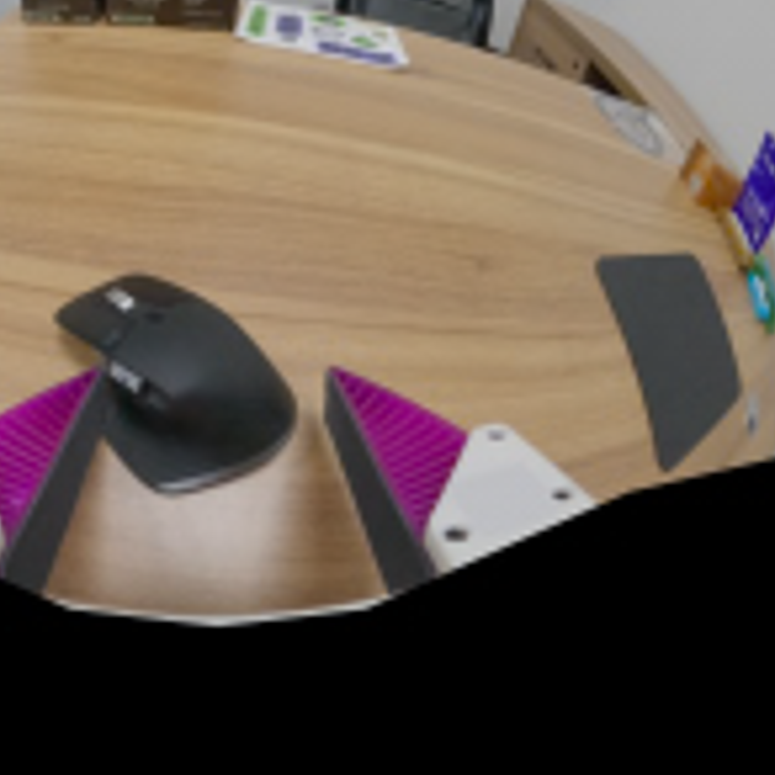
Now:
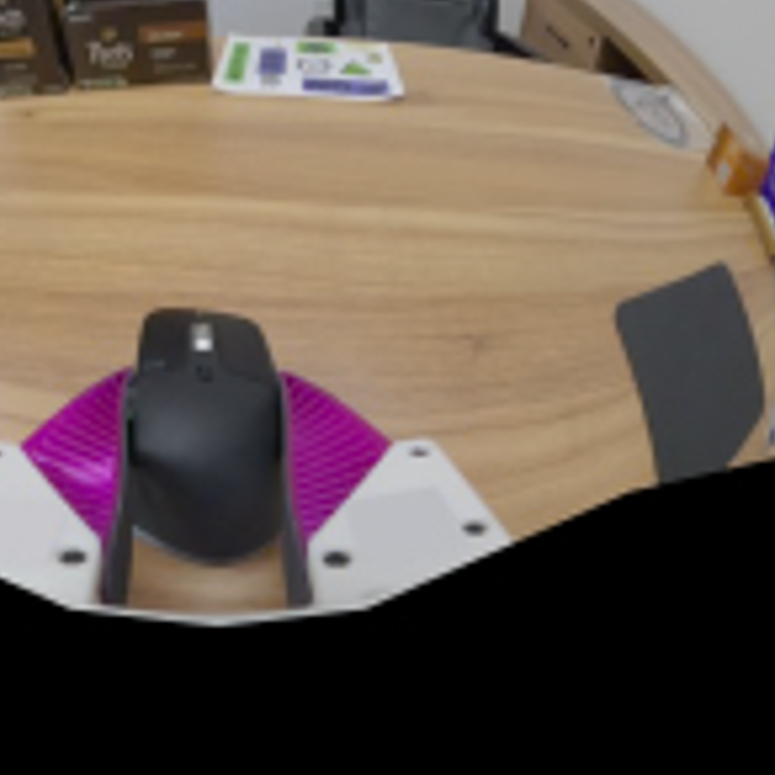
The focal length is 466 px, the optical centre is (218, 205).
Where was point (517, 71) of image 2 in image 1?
[509, 69]
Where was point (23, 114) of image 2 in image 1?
[50, 37]
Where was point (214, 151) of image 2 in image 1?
[240, 84]
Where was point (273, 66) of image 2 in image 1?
[290, 28]
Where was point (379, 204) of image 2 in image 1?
[389, 144]
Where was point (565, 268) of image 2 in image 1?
[551, 220]
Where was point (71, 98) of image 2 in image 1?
[99, 29]
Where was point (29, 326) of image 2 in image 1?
[58, 207]
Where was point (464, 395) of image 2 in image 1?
[472, 302]
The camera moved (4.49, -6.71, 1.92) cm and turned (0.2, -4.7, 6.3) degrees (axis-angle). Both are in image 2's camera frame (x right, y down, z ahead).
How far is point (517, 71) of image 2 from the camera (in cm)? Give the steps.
In image 1: (509, 69)
Lens distortion: too large to triangulate
Estimated depth ≈ 49.7 cm
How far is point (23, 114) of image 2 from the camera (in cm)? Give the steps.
In image 1: (50, 37)
Lens distortion: too large to triangulate
Estimated depth ≈ 46.8 cm
